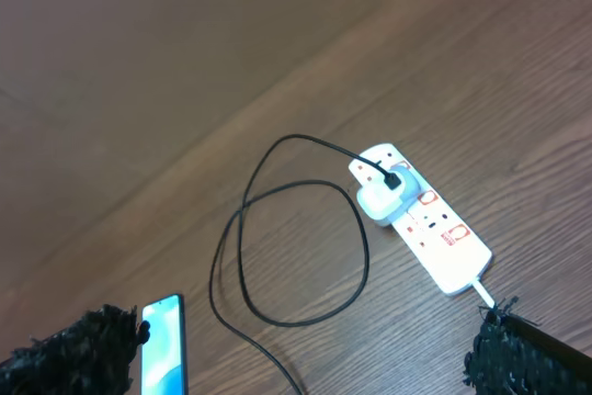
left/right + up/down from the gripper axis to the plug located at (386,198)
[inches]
3 inches right and 4 inches down
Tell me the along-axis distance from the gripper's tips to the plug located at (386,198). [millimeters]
292 millimeters
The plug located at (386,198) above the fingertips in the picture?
yes
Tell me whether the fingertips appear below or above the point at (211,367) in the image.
above
